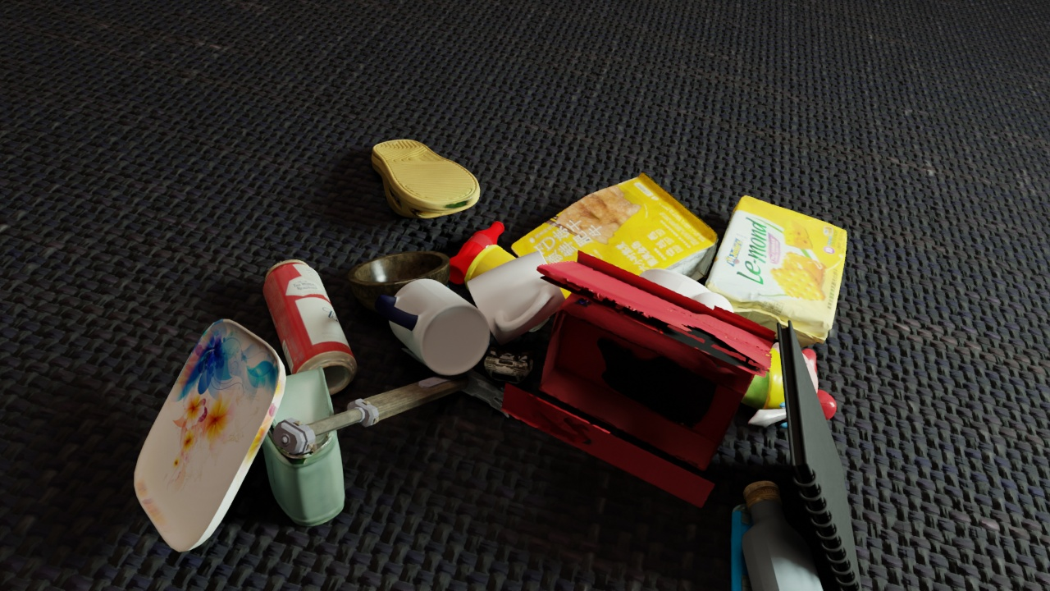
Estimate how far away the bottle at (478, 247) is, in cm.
98.9
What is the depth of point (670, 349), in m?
0.669
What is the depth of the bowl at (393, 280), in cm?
89.9
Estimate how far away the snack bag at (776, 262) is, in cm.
100.6
